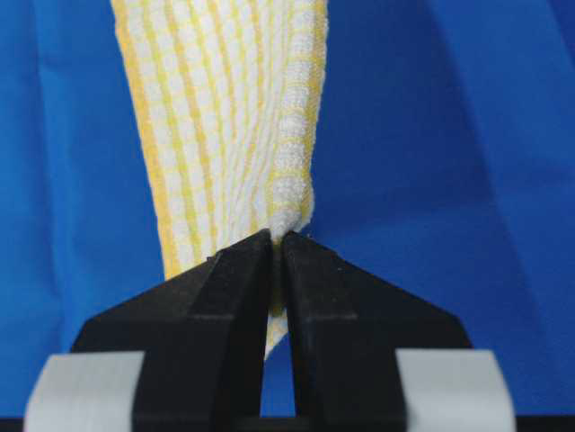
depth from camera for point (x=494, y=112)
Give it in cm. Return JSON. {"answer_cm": 29.5}
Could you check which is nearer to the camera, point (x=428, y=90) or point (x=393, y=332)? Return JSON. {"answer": "point (x=393, y=332)"}
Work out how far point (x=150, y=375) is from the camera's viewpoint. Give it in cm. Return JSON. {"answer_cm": 7.8}
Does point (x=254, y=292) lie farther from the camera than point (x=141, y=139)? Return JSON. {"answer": false}
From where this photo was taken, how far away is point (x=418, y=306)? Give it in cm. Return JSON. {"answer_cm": 9.3}
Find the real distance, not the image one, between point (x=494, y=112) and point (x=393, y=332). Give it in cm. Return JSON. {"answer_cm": 24.1}
